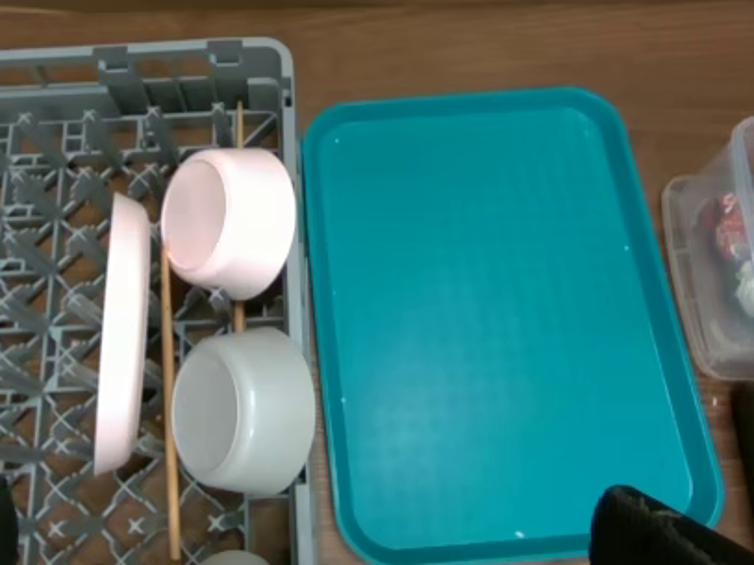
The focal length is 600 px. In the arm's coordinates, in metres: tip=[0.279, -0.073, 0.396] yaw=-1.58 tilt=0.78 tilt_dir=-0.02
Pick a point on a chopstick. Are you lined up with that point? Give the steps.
Chopstick: pixel (171, 464)
Spot straight below the gripper: (298, 502)
Offset right in the picture: about -0.092 m
Offset up in the picture: about 0.026 m
Picture right, in the arm's axes = (cos(yaw), sin(yaw)) = (cos(-1.58), sin(-1.58)) = (-0.009, -1.000)
Picture up, in the arm's axes = (-sin(yaw), cos(yaw)) = (1.000, -0.009)
Move = offset right * picture right + offset up * picture up = -0.092 * (-0.009, -1.000) + 0.026 * (1.000, -0.009) = (0.027, 0.092) m
Goal = tip + move = (0.279, -0.073) + (0.027, 0.092) = (0.306, 0.019) m
Length of the move = sqrt(0.027^2 + 0.092^2) = 0.096 m
Lined up (within 0.02 m)? 0.096 >= 0.02, so no
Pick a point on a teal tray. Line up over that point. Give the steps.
Teal tray: pixel (510, 388)
Spot straight below the gripper: (298, 502)
Offset right in the picture: about 0.176 m
Offset up in the picture: about 0.092 m
Picture right, in the arm's axes = (cos(yaw), sin(yaw)) = (cos(-1.58), sin(-1.58)) = (-0.009, -1.000)
Picture up, in the arm's axes = (-sin(yaw), cos(yaw)) = (1.000, -0.009)
Move = offset right * picture right + offset up * picture up = 0.176 * (-0.009, -1.000) + 0.092 * (1.000, -0.009) = (0.090, -0.177) m
Goal = tip + move = (0.279, -0.073) + (0.090, -0.177) = (0.369, -0.250) m
Length of the move = sqrt(0.090^2 + (-0.177)^2) = 0.199 m
Lined up before the move (within 0.02 m)? 0.199 >= 0.02, so no
